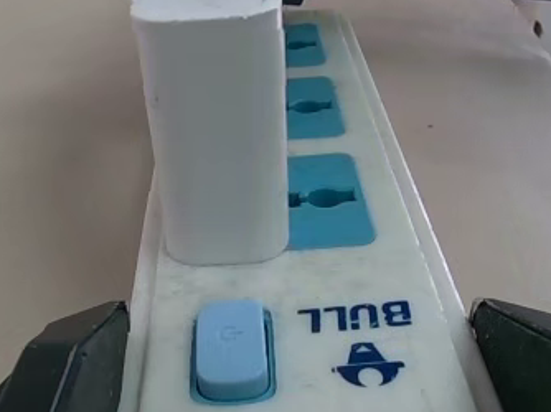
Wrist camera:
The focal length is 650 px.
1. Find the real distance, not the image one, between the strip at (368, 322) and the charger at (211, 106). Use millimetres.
43 millimetres
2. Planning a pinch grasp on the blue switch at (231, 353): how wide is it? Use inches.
0.5 inches
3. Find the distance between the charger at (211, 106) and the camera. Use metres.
0.102 metres
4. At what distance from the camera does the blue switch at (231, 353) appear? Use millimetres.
100 millimetres
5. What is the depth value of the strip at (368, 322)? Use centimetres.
10.8 centimetres
